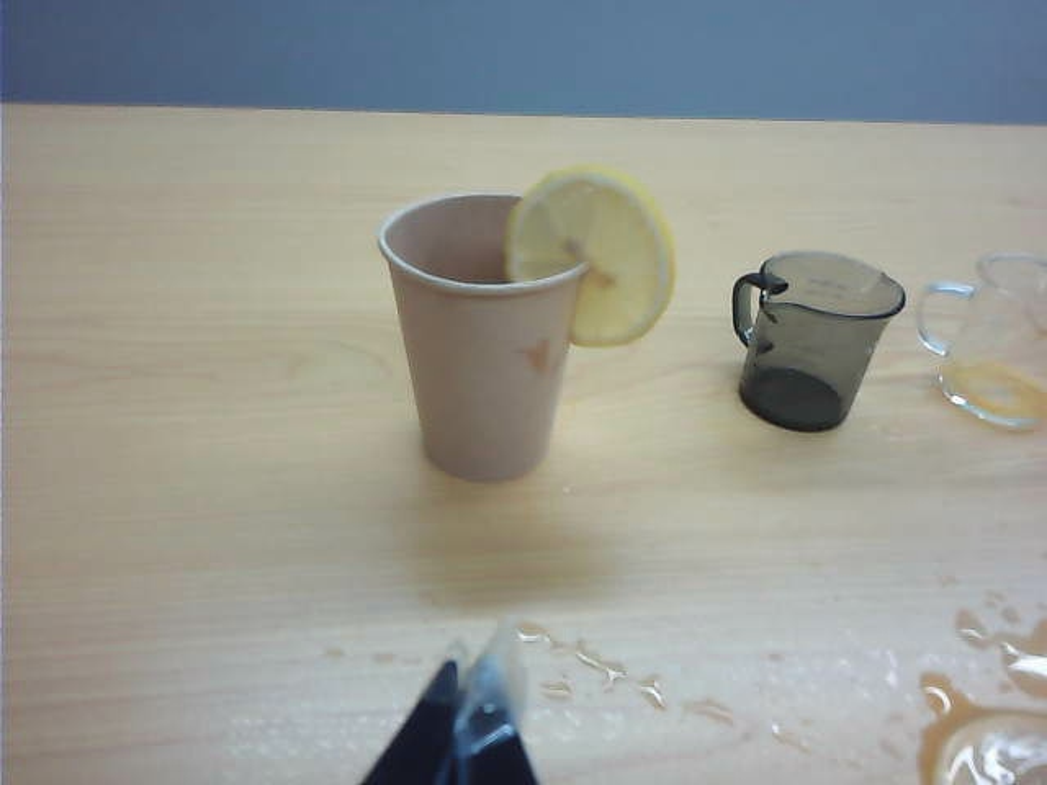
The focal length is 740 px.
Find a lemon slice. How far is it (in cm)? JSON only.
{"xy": [593, 252], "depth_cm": 24.4}
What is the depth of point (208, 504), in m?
0.28
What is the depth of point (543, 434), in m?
0.29
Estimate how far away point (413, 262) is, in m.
0.27
